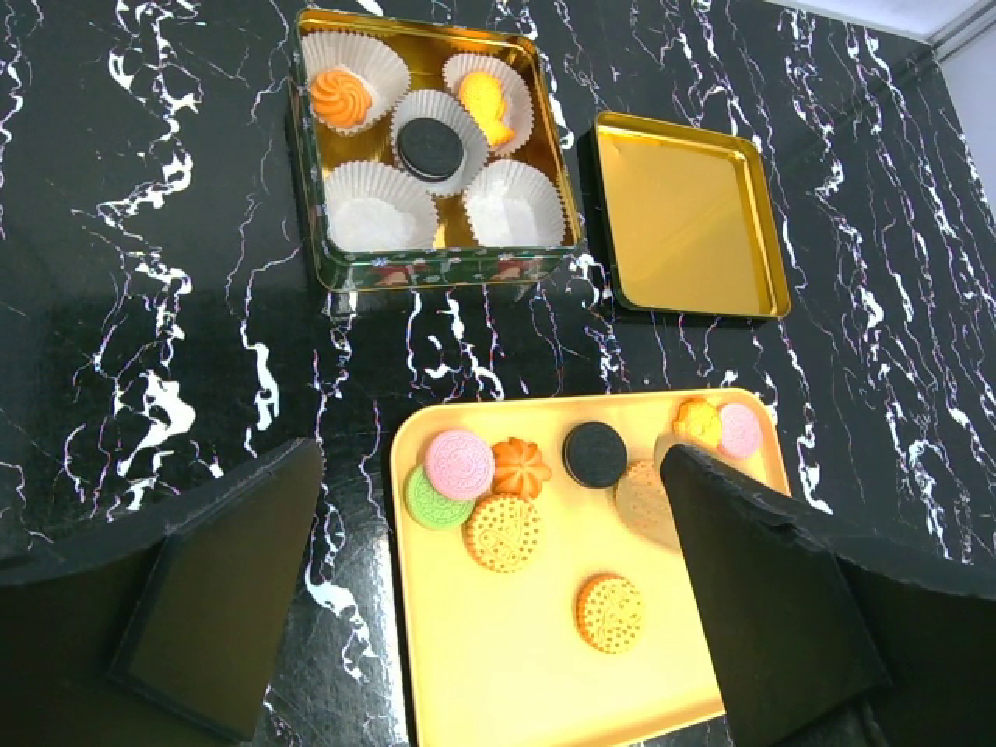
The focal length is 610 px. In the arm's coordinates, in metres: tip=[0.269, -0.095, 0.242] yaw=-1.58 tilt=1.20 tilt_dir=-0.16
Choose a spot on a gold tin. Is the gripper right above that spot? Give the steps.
Gold tin: at (455, 260)
Spot straight below the gripper: (351, 521)
Error right in the image ~ 0.045 m
Error up in the image ~ 0.157 m
Image right, in the arm's axes = (cos(yaw), sin(yaw)) = (cos(-1.58), sin(-1.58)) = (-0.009, -1.000)
Image up, in the arm's axes = (-sin(yaw), cos(yaw)) = (1.000, -0.009)
Move = error right * image right + error up * image up = 0.045 * (-0.009, -1.000) + 0.157 * (1.000, -0.009) = (0.157, -0.046) m
New position = tip + move = (0.269, -0.095) + (0.157, -0.046) = (0.426, -0.141) m
Length of the move = sqrt(0.157**2 + (-0.046)**2) = 0.164 m
Lined up (within 0.02 m)? 0.164 >= 0.02, so no
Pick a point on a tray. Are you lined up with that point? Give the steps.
Tray: at (696, 249)
Spot straight below the gripper: (351, 521)
Error right in the image ~ 0.270 m
Error up in the image ~ 0.235 m
Image right, in the arm's axes = (cos(yaw), sin(yaw)) = (cos(-1.58), sin(-1.58)) = (-0.009, -1.000)
Image up, in the arm's axes = (-sin(yaw), cos(yaw)) = (1.000, -0.009)
Move = error right * image right + error up * image up = 0.270 * (-0.009, -1.000) + 0.235 * (1.000, -0.009) = (0.233, -0.272) m
New position = tip + move = (0.269, -0.095) + (0.233, -0.272) = (0.502, -0.367) m
Length of the move = sqrt(0.233**2 + (-0.272)**2) = 0.358 m
Lined up (within 0.02 m)? 0.358 >= 0.02, so no
